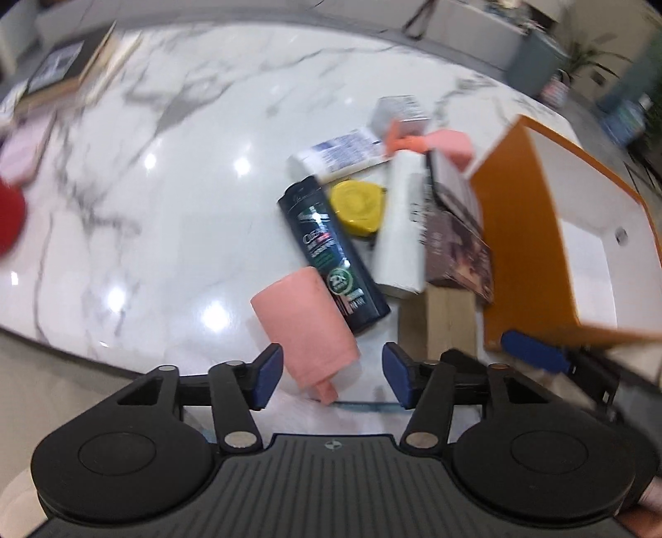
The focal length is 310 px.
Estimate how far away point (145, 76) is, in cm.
32.5
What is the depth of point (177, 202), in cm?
26.6
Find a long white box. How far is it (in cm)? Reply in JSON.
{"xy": [403, 232], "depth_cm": 26.2}
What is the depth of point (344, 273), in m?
0.233
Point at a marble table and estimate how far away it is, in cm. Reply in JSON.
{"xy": [165, 207], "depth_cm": 26.2}
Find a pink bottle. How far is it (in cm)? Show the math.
Location: (306, 327)
Endpoints: (278, 280), (333, 377)
Size in the image = sqrt((333 - 278)^2 + (377 - 280)^2) = 112 px
Actual size ≈ 7.2 cm
Depth = focal length * actual size / size in the image = 310 * 7.2 / 112 = 19.9 cm
